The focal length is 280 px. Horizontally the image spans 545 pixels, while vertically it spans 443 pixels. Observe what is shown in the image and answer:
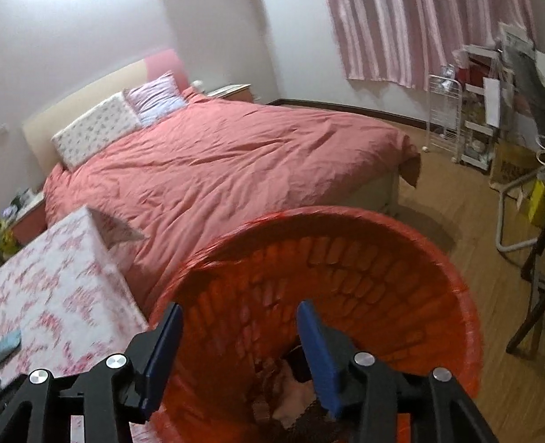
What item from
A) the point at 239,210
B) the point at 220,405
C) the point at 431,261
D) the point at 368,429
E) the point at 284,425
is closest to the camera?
the point at 368,429

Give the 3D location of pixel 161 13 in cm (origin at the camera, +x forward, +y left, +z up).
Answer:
(178.7, 90.4, 188.8)

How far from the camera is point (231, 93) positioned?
218.9 centimetres

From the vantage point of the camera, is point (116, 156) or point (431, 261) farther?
point (116, 156)

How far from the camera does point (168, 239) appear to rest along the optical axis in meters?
0.694

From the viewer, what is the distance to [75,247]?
32.1 centimetres

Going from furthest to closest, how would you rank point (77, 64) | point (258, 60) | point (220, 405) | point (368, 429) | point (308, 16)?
point (258, 60) → point (308, 16) → point (77, 64) → point (220, 405) → point (368, 429)

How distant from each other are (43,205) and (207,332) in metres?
1.958

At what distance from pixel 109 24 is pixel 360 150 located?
7.306 ft

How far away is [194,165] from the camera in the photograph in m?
1.086

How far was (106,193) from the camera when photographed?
1.087m

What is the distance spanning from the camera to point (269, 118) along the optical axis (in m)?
1.317

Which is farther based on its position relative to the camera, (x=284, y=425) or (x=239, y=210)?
(x=239, y=210)

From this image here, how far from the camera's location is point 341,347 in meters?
0.084

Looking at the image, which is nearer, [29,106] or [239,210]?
[239,210]

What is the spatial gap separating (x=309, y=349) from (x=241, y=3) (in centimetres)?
316.7

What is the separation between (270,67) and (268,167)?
2410mm

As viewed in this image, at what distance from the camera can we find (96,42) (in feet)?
5.063

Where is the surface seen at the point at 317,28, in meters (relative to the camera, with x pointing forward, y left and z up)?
(2.082, -0.469, 1.785)

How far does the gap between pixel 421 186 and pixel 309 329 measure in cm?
156.4

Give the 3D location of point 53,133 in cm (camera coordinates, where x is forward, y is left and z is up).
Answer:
(153.4, 163.3, 71.8)

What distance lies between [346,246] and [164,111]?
2053 millimetres

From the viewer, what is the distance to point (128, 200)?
0.965 metres
